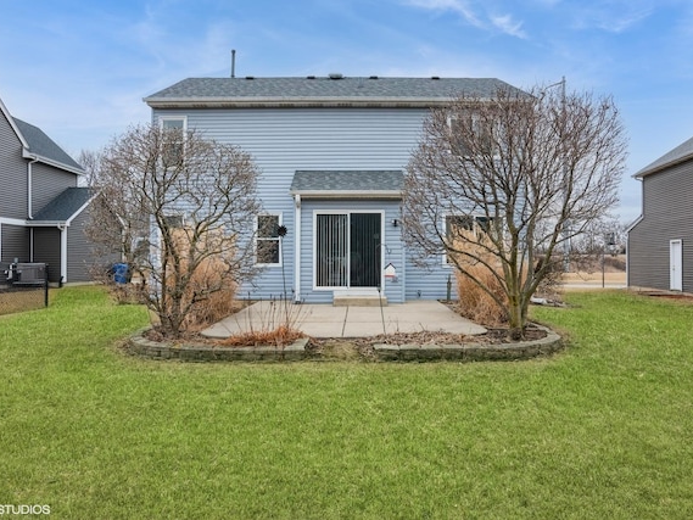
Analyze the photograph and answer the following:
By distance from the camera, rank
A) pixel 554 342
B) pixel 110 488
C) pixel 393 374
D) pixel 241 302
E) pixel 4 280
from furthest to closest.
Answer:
1. pixel 4 280
2. pixel 241 302
3. pixel 554 342
4. pixel 393 374
5. pixel 110 488

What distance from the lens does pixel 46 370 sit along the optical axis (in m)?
5.67

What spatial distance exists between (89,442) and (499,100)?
6.78 metres

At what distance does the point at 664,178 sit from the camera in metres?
19.6

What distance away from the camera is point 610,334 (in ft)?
26.9

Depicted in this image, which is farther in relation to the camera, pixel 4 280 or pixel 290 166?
pixel 4 280

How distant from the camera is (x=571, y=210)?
711 cm

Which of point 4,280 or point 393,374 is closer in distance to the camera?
point 393,374

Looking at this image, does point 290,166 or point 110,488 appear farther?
point 290,166

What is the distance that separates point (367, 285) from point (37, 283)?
1390 centimetres

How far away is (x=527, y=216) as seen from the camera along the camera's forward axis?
747 cm

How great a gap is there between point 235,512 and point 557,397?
3.49m

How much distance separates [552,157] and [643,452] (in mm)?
4536

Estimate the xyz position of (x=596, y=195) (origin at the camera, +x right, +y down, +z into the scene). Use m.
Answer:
(3.87, -1.00, 7.18)

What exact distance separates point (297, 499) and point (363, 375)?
8.68 feet

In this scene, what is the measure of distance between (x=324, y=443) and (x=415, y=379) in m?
1.94

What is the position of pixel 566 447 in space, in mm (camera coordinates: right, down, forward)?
(1735, 1478, 3646)

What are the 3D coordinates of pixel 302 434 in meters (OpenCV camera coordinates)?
(-0.37, 1.47, 3.87)

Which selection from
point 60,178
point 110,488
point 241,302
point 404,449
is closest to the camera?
point 110,488

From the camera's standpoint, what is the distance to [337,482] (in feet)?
10.1

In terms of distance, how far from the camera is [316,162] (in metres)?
13.8

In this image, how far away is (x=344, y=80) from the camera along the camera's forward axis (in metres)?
16.0

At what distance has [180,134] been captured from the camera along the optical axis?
7.50m
